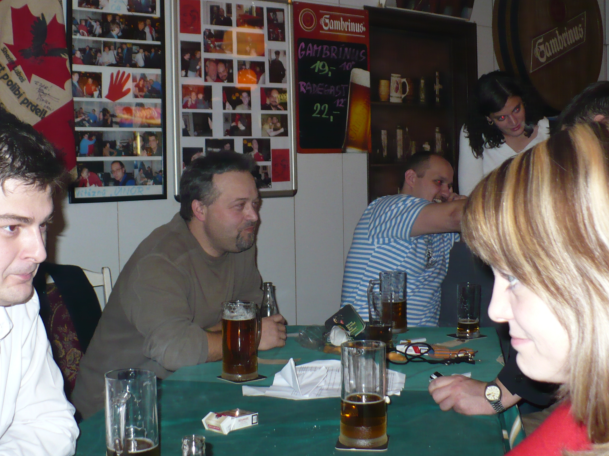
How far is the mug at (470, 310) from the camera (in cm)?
250.1
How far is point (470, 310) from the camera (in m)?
2.47
